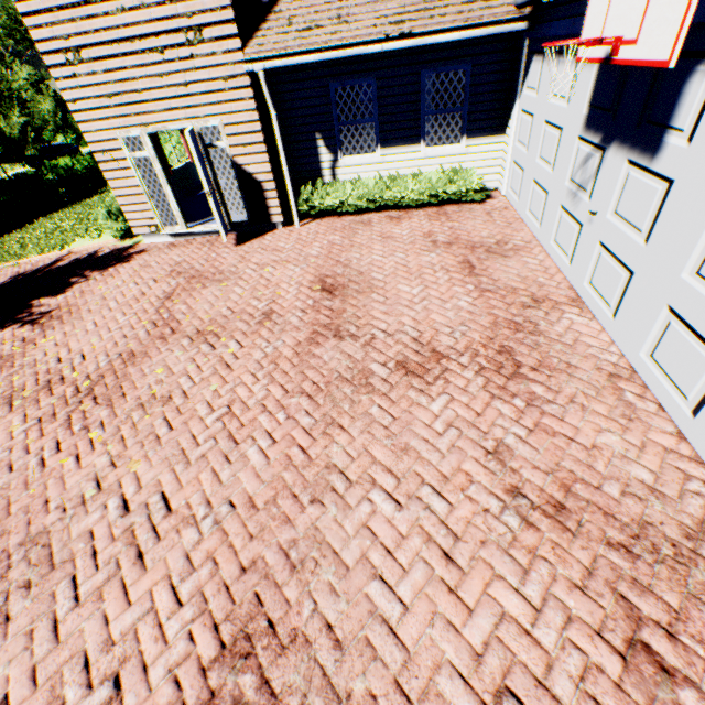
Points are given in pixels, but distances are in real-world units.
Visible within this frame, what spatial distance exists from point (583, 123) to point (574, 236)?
1.46 m

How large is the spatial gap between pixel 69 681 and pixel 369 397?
3306 millimetres

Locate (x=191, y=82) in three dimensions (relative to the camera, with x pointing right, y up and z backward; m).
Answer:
(-3.27, 5.47, -7.13)

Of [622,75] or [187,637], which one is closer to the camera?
[187,637]

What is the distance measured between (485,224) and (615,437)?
5.50m

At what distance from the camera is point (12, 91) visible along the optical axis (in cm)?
1884

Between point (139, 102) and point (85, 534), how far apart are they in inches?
329

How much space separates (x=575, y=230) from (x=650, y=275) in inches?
71.0

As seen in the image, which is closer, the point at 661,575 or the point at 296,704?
the point at 296,704

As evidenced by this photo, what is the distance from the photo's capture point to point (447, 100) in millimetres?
8242

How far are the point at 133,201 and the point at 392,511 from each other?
9.69 metres

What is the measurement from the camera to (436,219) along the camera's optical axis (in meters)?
8.09

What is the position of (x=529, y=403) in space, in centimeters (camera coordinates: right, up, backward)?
(190, -55, -380)

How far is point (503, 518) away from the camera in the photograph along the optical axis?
2.94m

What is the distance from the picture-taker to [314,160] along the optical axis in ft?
29.2

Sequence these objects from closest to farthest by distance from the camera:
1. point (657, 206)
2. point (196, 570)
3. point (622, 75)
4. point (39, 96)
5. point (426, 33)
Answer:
1. point (196, 570)
2. point (657, 206)
3. point (622, 75)
4. point (426, 33)
5. point (39, 96)

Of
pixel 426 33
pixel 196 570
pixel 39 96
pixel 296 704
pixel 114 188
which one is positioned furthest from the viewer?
pixel 39 96

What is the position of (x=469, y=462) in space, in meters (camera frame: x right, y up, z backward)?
(1.12, -1.05, -3.37)

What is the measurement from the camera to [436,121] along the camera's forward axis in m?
8.52

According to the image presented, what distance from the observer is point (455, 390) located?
13.4 feet

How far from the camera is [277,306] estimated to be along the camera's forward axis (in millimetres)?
6070

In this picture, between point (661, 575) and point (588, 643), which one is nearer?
point (588, 643)

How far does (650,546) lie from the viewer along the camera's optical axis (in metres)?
2.64
